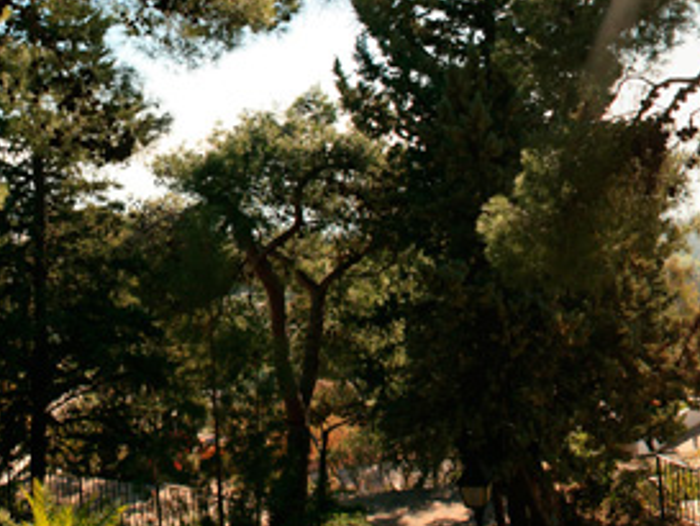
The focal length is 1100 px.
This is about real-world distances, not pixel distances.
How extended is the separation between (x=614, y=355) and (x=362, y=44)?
5.01 m

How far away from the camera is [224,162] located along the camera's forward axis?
13.6 metres

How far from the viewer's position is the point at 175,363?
13267mm

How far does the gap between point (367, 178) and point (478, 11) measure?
2556 mm

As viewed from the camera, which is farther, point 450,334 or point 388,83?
point 388,83

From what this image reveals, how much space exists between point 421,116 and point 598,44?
6.22 metres

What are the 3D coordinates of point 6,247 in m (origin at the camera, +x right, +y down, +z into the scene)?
(-3.94, -0.18, 13.36)

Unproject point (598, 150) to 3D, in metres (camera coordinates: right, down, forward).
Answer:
(1.31, -0.59, 5.68)

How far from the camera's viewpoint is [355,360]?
12.7 meters

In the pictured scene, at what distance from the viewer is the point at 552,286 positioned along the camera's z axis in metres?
6.30

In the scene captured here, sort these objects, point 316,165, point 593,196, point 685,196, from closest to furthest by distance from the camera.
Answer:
point 593,196 < point 685,196 < point 316,165

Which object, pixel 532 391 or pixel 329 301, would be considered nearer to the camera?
pixel 532 391

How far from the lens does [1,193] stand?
11.6m

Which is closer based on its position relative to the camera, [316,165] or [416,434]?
[416,434]

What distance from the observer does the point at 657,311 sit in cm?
1118

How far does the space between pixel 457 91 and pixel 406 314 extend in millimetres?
2375

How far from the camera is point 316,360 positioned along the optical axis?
13.7 metres

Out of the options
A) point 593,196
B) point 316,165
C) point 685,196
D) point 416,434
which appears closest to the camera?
point 593,196

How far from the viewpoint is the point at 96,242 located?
13.6 metres

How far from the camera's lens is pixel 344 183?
44.3 feet

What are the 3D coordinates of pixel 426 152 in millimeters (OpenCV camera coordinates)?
(841, -1172, 11689)

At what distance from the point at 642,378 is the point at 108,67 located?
5.73 meters

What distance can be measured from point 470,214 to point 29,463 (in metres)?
6.32
